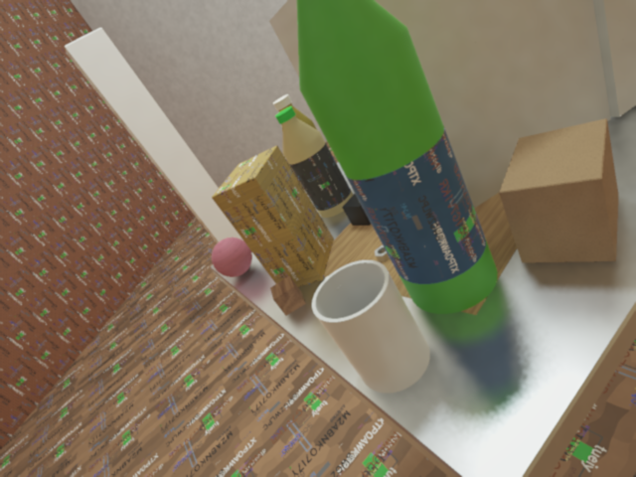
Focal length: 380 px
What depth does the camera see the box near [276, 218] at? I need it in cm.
45
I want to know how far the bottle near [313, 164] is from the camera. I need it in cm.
59
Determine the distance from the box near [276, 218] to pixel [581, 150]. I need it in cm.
31
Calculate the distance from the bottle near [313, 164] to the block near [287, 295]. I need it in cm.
23
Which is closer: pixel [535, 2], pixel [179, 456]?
pixel [535, 2]
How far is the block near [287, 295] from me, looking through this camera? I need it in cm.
47
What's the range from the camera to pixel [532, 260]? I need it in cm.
35
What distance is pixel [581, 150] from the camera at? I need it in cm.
31
